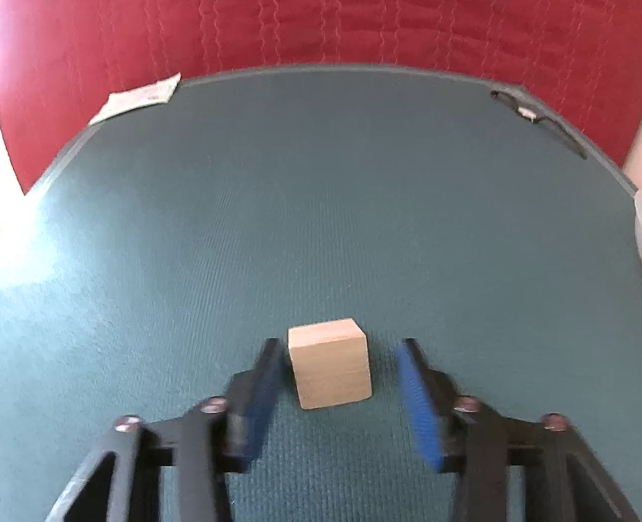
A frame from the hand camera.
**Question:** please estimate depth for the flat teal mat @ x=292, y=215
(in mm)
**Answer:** approx. 193 mm

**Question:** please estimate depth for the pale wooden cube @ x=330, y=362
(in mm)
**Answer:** approx. 109 mm

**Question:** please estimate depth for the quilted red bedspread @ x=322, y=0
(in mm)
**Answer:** approx. 360 mm

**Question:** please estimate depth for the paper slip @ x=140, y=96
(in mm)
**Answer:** approx. 379 mm

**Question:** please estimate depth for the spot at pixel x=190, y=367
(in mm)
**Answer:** approx. 129 mm

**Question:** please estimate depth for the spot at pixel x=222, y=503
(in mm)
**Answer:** approx. 46 mm

